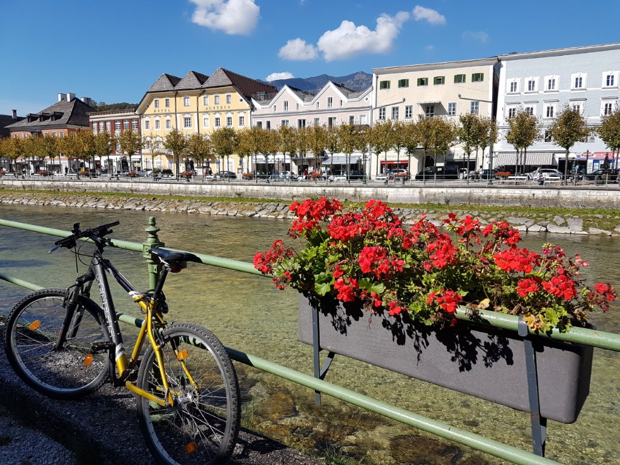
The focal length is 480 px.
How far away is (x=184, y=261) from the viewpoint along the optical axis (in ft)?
9.04

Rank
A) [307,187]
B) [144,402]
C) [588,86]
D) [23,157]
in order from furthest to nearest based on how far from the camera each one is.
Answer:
[23,157] → [588,86] → [307,187] → [144,402]

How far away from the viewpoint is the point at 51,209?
37.6m

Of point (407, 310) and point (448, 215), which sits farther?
point (448, 215)

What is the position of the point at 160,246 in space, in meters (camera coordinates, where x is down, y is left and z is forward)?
(0.09, 0.99, 3.16)

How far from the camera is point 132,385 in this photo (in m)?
2.58

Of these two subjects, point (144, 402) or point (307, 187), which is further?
point (307, 187)

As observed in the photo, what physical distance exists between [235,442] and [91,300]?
1516 mm

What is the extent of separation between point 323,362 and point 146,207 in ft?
113

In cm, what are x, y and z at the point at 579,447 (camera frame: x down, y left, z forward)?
(184, -231, 409)

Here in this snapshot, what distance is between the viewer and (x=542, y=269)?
2.30 m

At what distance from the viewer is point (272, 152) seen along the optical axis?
48.8 metres

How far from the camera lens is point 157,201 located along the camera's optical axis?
3847cm

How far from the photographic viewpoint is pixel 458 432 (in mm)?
1961

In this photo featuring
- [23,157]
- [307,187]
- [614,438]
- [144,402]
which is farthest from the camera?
[23,157]

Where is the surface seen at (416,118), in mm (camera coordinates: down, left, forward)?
(-11744, -10992, 49344)

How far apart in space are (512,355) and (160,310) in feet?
5.97

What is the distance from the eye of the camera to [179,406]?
2521 mm

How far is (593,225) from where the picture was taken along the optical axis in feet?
77.7

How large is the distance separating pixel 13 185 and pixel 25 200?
11831 mm

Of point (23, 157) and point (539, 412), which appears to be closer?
point (539, 412)

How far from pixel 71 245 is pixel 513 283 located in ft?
9.44

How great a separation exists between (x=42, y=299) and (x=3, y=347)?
2.75 ft
